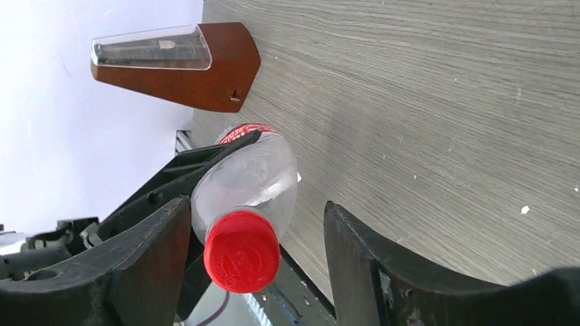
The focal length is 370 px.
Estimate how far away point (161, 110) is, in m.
0.766
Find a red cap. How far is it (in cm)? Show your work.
Pixel: (241, 257)
Endpoints: (242, 211), (242, 292)
Apparent size = 292 - 211 = 81 px
Actual size: about 3.3 cm
Depth = focal length * actual size / apparent size = 370 * 3.3 / 81 = 15.1 cm
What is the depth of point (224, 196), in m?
0.208
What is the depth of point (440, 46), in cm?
26.4
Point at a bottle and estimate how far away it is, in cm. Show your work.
Pixel: (243, 194)
Endpoints: (192, 193), (290, 219)
Apparent size = sqrt((290 - 192)^2 + (219 - 193)^2) = 101 px
Actual size: about 6.1 cm
Depth = focal length * actual size / apparent size = 370 * 6.1 / 101 = 22.3 cm
